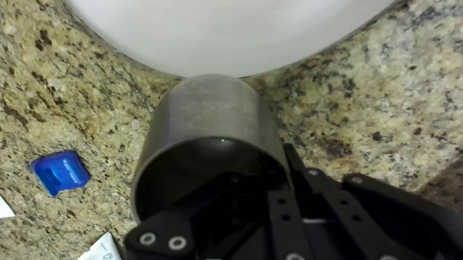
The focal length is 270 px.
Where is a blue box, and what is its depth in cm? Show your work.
Location: (58, 168)
Opposite edges: (54, 153), (66, 189)
Span in pixels = √((66 - 54)² + (189 - 153)²) = 38 px
Actual span ≈ 4.1 cm
Depth = focal length · actual span / span in pixels = 270 · 4.1 / 38 = 29.1 cm
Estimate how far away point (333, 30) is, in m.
0.19
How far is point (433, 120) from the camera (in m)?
0.20
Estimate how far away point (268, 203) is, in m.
0.10
